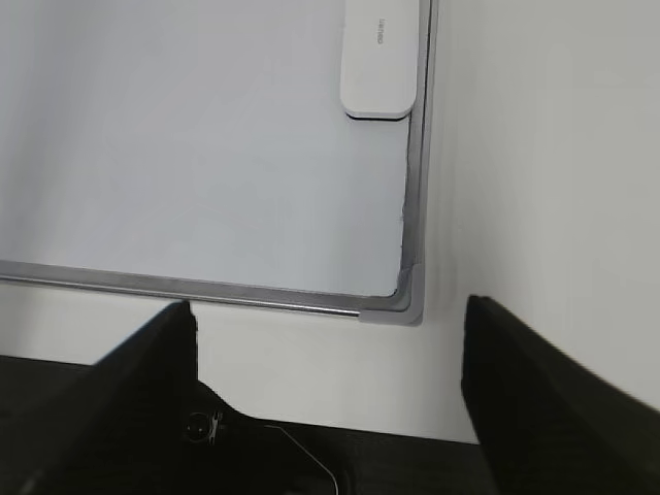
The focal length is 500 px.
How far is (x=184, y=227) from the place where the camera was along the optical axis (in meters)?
0.416

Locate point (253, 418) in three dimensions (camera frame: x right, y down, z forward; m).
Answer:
(-0.060, 0.143, 0.383)

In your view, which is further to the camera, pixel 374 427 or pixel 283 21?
pixel 283 21

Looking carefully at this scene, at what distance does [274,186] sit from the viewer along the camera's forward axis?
16.47 inches

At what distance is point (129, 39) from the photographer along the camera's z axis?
0.464 m

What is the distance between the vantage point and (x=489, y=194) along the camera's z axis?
1.333ft

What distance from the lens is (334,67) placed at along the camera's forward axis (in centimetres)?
44.0

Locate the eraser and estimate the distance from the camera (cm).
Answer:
(382, 58), 43.1 cm

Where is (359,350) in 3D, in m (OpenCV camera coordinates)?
(0.021, 0.092, 0.385)

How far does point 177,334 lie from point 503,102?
1.265ft

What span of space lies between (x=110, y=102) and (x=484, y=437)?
0.439 meters

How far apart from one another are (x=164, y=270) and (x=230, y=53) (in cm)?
20.0

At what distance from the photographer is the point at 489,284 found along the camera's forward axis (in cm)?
38.9

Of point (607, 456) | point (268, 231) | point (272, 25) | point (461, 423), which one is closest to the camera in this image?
point (607, 456)

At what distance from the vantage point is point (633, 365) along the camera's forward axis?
0.365 m

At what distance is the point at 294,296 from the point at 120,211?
0.165 meters

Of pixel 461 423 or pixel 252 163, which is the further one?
pixel 252 163

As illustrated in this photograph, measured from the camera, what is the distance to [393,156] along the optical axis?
416mm
